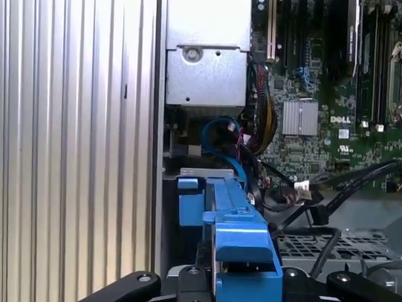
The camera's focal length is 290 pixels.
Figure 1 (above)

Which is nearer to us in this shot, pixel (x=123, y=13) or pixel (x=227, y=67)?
Pixel (x=227, y=67).
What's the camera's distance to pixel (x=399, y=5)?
~36.5 centimeters.
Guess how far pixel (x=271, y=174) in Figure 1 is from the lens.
~37.4 centimeters.
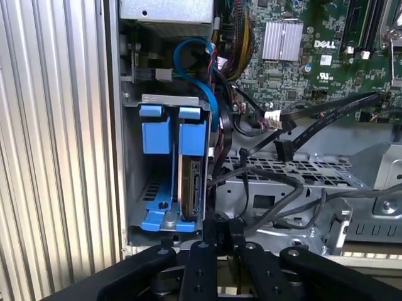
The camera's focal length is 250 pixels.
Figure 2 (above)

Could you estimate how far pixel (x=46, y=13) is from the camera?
~31.4 centimeters.
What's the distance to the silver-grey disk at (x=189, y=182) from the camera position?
~21.9 centimeters.
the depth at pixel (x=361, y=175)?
~29.2 centimeters.
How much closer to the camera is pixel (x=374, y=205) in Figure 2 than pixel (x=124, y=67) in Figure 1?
12.2 centimeters.
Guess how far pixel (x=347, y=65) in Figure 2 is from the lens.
~30.7 centimeters.
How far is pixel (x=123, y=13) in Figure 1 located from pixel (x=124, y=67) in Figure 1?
~7.3 centimeters.
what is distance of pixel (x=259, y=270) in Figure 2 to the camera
~8.9 centimeters.
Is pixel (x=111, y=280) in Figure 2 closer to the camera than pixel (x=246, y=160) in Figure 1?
Yes.
